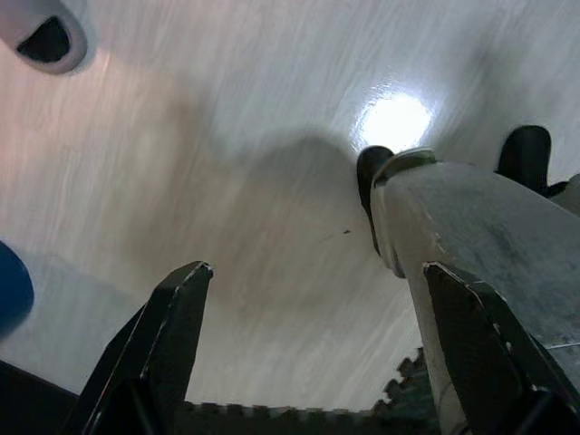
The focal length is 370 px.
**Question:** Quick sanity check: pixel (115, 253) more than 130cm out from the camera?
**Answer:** No.

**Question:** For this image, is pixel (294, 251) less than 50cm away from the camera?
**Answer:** No.

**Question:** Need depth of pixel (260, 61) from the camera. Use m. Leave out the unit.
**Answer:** 0.555

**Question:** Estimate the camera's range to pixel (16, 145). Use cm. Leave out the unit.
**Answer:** 60.7

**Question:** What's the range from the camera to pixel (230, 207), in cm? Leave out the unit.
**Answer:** 61.7

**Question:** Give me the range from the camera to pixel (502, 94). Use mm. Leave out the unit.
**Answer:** 549

